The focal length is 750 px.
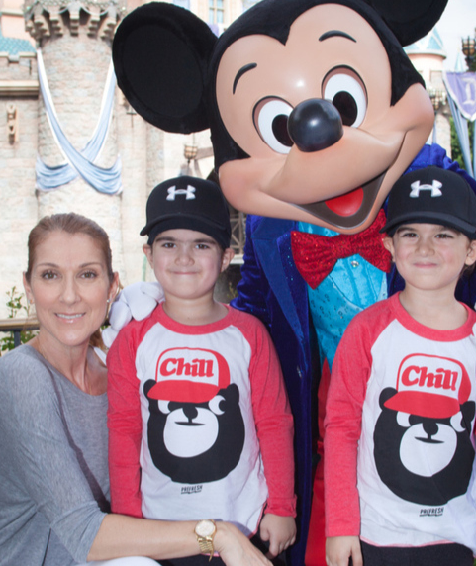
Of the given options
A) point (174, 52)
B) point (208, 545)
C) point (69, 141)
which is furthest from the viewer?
point (69, 141)

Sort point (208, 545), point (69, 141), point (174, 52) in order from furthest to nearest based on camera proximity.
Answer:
point (69, 141)
point (174, 52)
point (208, 545)

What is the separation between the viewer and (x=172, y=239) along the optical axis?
5.72 feet

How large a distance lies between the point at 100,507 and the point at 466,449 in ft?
2.79

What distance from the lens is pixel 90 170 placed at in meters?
17.5

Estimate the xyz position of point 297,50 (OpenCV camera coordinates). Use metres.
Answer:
(0.13, -0.50, 1.68)

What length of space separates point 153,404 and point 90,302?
0.95 feet

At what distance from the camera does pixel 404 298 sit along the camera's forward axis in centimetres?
163

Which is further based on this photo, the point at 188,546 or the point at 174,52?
the point at 174,52

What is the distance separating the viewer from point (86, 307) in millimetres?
1763

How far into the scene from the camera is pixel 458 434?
1.55m

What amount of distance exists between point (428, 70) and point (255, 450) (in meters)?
24.1

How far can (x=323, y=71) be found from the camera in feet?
5.45

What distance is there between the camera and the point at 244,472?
169 centimetres

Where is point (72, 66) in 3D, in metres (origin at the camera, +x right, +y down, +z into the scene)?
(-3.74, -4.88, 17.65)

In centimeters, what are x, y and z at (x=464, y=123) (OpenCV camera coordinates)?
(529, -371, 1777)

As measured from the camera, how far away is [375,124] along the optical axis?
5.46 ft

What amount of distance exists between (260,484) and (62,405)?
0.49 meters

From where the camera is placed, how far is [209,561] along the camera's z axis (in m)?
1.66

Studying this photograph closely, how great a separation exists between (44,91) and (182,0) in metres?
8.76

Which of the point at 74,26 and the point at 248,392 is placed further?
the point at 74,26

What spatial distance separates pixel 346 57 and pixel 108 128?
54.7 feet
